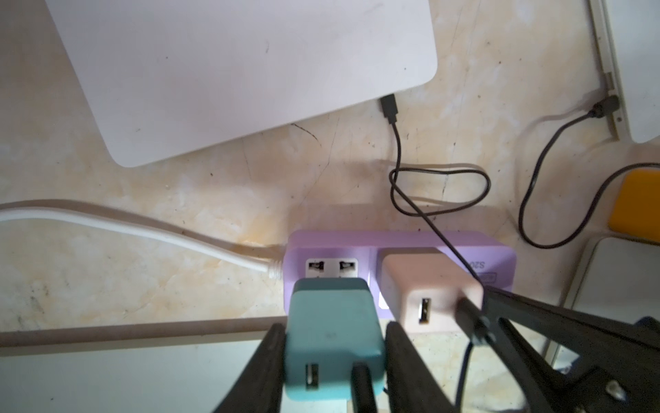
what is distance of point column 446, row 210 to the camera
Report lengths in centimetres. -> About 17.6 cm.
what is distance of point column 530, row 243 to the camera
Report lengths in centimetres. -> About 18.5 cm.
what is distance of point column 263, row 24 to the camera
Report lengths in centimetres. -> About 13.3 cm.
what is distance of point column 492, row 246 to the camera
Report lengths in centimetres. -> About 15.4 cm.
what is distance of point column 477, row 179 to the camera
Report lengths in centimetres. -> About 17.6 cm.
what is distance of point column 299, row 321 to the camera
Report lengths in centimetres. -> About 9.8 cm.
